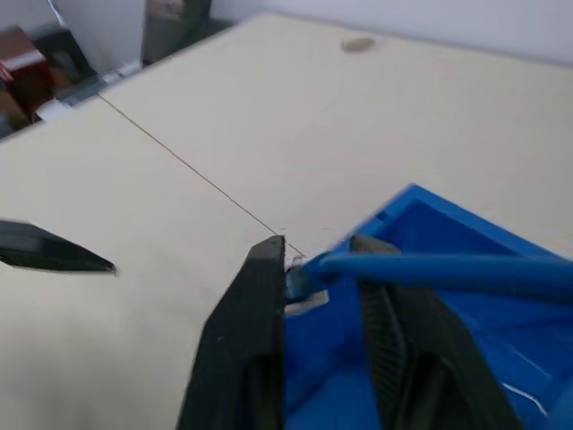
Let me know the depth of the point at x=309, y=287. Measure in mm. Digits only.
Answer:
88
From where the camera stands, is the point at x=415, y=281 or the point at x=80, y=270 closer?
Answer:
point at x=415, y=281
Camera distance of the point at x=376, y=387? Measure in mm. Digits only.
Answer:
74
Estimate the real-world distance between the point at x=239, y=292 and the point at x=415, y=281. Measure in mm. Digits only.
Answer:
34
the depth at the point at x=239, y=292? Measure in mm. Digits only.
Answer:
71
Give me the range from the camera to the point at x=149, y=141. Measure in mm. Digits only.
Answer:
506
What's the distance to the point at x=341, y=192 from the camera position? Measure in mm. Digits only.
Answer:
356
Estimate the true distance between the point at x=80, y=270 and the point at x=309, y=287. Measure in mm. Digits only.
Answer:
131
